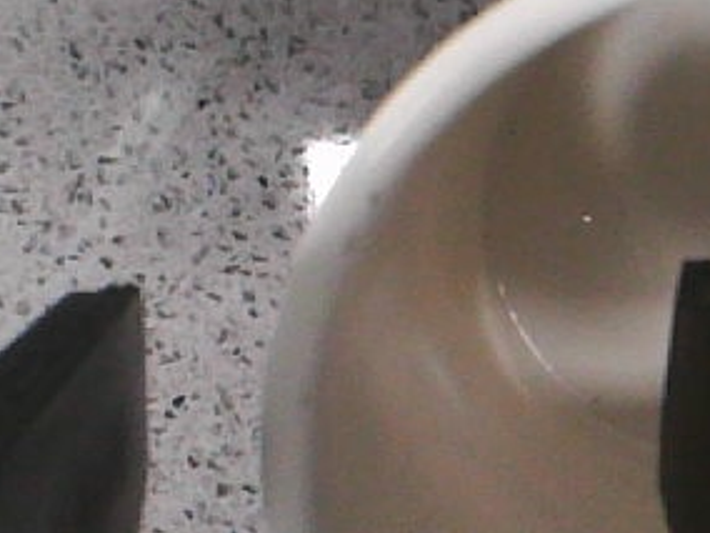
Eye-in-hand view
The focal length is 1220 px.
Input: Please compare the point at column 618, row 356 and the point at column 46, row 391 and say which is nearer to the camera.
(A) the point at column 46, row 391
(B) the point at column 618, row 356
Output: (A)
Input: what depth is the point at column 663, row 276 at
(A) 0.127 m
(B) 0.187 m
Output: (B)
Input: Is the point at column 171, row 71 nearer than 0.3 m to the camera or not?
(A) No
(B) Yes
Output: (B)
